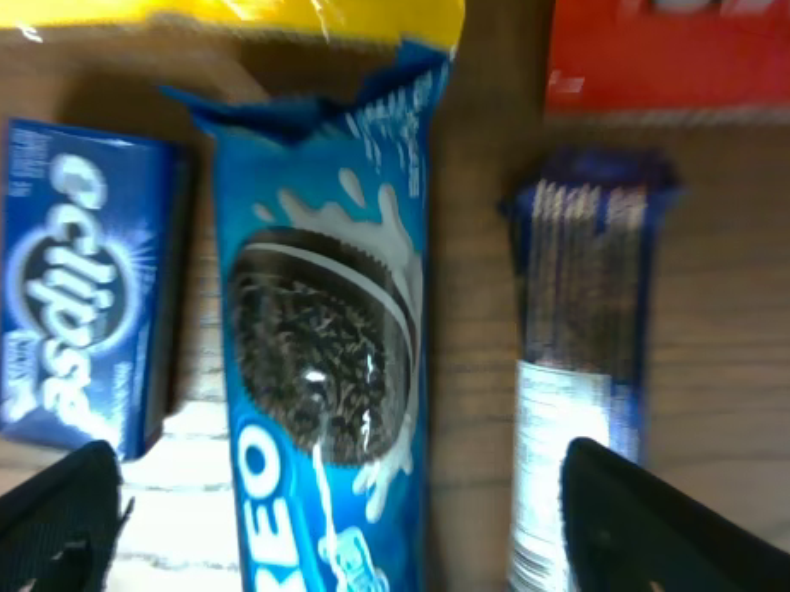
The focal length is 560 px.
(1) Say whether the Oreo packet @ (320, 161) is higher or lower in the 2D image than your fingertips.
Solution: higher
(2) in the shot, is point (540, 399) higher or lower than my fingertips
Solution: higher
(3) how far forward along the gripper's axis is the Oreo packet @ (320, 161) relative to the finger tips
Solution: 1.0in
